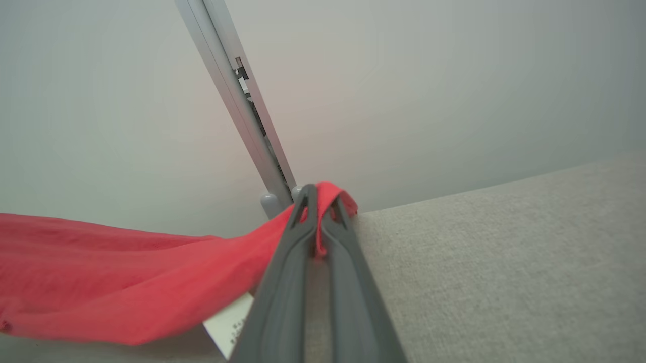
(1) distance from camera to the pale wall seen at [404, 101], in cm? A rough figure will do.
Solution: 41 cm
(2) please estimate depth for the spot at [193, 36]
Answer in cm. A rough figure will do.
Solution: 37 cm
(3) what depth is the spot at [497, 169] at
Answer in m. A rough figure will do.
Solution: 0.46 m
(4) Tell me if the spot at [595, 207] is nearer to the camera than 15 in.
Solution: yep
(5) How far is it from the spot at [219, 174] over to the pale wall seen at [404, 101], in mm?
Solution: 373 mm
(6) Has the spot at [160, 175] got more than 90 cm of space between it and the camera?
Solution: nope
